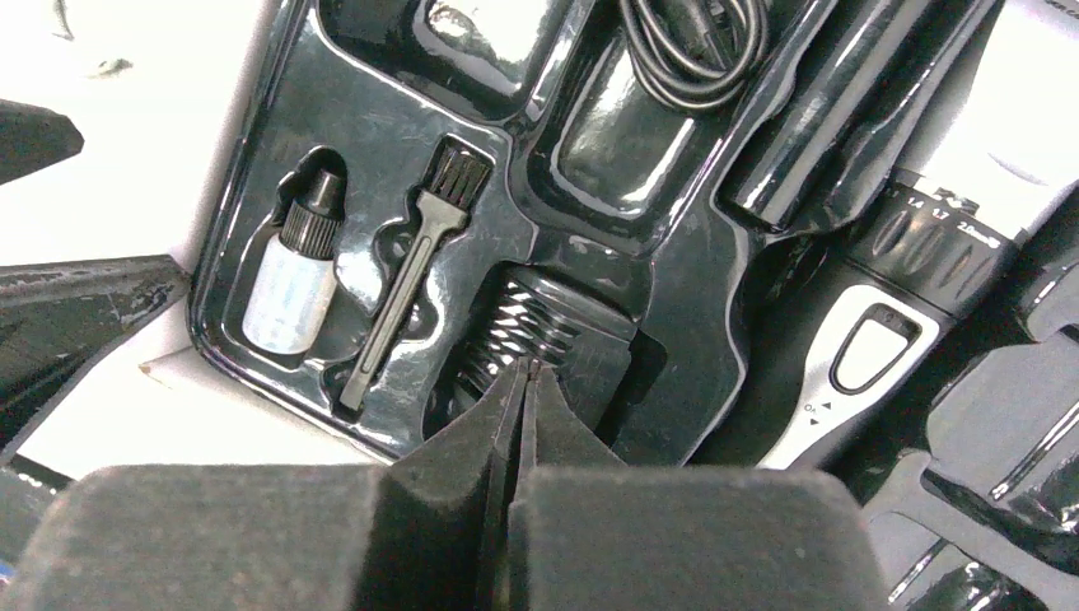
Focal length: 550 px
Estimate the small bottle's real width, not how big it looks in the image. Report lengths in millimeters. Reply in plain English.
I'd put it at 18 millimetres.
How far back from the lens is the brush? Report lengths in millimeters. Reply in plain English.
Roughly 138 millimetres.
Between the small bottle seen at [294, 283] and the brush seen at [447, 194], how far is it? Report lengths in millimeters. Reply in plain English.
~49 millimetres
